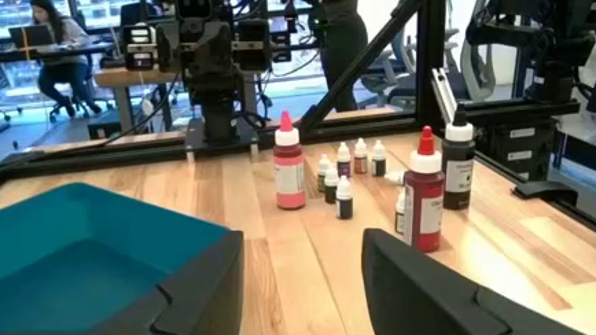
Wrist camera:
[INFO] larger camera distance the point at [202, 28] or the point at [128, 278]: point at [202, 28]
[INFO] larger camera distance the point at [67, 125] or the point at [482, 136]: point at [67, 125]
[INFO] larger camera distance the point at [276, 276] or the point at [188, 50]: point at [188, 50]
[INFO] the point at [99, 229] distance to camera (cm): 48
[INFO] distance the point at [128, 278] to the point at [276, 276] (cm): 14
